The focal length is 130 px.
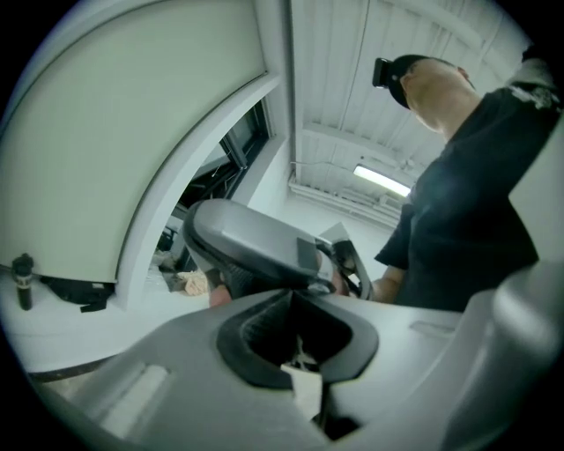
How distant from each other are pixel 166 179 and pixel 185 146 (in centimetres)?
22.0

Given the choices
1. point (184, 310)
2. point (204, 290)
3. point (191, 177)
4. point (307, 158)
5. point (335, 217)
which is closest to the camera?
point (191, 177)

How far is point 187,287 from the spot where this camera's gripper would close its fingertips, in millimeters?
1238

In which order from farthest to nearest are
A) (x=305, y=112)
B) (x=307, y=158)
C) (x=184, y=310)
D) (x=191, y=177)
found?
(x=307, y=158), (x=305, y=112), (x=184, y=310), (x=191, y=177)

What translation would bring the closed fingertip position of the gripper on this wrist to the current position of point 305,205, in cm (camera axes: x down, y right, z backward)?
(-46.8, 39.6, -276.5)

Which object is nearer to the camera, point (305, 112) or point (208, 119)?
point (208, 119)

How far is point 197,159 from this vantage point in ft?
1.967

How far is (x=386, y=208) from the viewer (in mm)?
2184

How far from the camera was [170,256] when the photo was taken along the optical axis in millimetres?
1106

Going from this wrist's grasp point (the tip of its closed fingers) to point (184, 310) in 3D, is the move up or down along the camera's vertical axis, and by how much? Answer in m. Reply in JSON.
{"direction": "down", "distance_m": 0.646}

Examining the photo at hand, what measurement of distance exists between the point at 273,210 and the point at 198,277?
1.618 meters

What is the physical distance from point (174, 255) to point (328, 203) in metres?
2.714

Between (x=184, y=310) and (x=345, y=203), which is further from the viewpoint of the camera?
(x=345, y=203)

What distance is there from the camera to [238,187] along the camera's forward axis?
141.5 centimetres

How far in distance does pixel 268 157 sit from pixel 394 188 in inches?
69.88

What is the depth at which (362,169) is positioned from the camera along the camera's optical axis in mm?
1577

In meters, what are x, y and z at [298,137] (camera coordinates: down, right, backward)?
(-1.202, 0.156, -1.641)

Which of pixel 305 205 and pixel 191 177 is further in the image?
pixel 305 205

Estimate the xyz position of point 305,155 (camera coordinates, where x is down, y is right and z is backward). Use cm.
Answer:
(-120.1, 31.8, -213.8)

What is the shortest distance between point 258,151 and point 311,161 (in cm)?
107.0

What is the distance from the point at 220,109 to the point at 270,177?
101.6cm

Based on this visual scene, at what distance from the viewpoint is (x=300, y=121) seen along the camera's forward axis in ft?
4.585

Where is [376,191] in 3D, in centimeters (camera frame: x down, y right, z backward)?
(-62.5, 169.9, -219.8)

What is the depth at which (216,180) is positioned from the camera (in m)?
1.396

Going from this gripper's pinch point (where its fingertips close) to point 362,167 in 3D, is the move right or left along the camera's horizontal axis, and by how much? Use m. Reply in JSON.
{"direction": "right", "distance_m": 1.000}

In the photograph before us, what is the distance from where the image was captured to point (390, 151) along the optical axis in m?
1.350

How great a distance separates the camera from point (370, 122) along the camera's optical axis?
118.6cm
